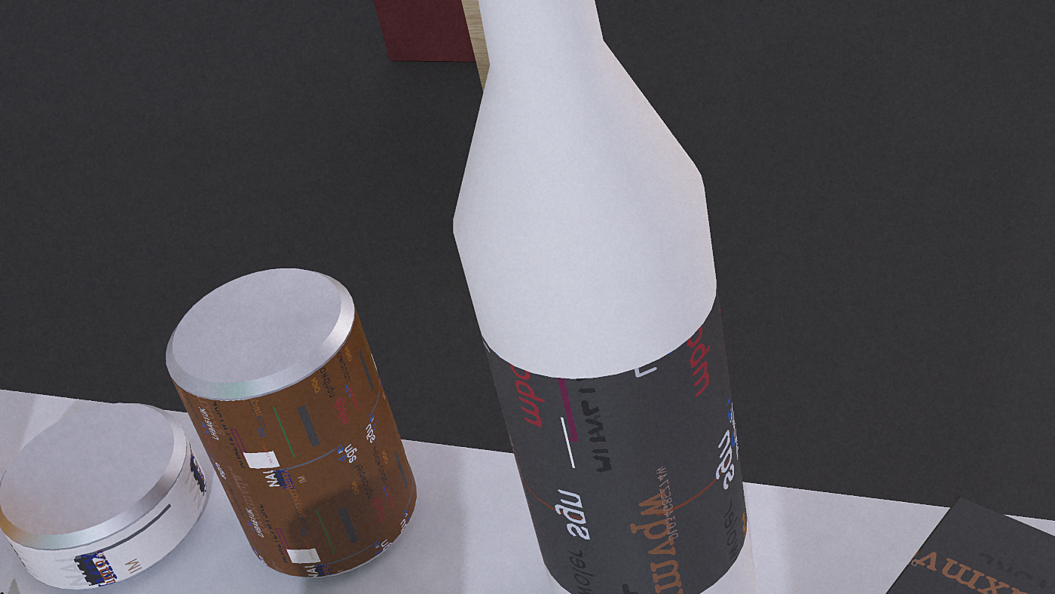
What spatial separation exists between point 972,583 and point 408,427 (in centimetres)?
150.9

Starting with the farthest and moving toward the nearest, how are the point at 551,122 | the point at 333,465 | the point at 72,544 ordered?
the point at 72,544
the point at 333,465
the point at 551,122

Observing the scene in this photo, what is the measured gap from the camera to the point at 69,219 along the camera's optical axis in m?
2.359

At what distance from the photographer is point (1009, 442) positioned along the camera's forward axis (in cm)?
159.1

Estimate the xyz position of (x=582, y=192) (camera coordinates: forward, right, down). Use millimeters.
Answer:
(377, 15, -28)

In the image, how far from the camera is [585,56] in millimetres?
369

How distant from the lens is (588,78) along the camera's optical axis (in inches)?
14.61

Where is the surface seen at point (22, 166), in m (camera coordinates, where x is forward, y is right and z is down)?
(2.533, -0.926, -0.239)

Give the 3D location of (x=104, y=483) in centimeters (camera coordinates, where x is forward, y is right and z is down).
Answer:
(58.3, -17.9, 7.9)

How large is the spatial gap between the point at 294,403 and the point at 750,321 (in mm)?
1385

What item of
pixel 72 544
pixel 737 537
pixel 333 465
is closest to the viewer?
pixel 737 537

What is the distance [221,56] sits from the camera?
272.8cm

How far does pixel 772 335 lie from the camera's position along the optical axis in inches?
71.08

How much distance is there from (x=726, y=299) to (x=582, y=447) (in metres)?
1.475

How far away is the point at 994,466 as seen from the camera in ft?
5.147

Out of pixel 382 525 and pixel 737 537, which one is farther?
pixel 382 525

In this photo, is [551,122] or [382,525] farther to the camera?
[382,525]

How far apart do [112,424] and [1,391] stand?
0.411 feet

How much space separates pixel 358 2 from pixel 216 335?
2.372 metres

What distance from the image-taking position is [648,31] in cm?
248.9

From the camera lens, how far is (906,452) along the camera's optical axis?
5.277 feet

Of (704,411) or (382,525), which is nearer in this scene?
(704,411)

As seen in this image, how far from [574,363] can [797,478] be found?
1.258m
